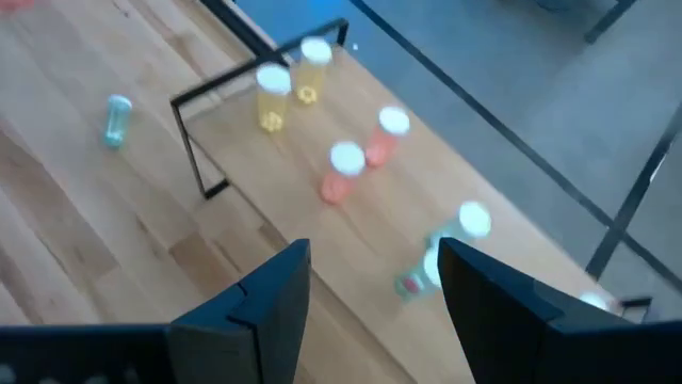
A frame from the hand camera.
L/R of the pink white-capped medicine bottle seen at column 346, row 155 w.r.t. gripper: Left
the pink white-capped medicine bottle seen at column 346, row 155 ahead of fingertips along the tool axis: 16 cm
